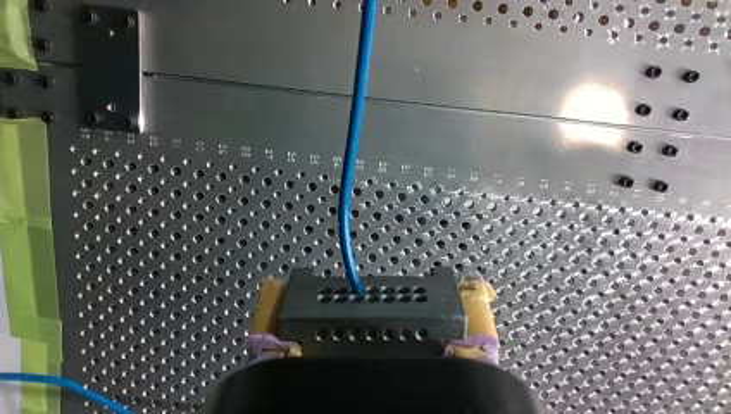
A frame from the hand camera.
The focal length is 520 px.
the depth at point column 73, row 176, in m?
Maybe 0.452 metres.
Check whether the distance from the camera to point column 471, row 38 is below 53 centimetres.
Yes.
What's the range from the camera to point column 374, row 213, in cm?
That's 45.8 centimetres.
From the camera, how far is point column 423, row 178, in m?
Point column 423, row 178 sits about 0.444 metres away.
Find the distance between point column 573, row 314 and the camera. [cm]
Point column 573, row 314 sits about 47.6 centimetres away.
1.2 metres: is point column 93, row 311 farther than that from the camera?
No.
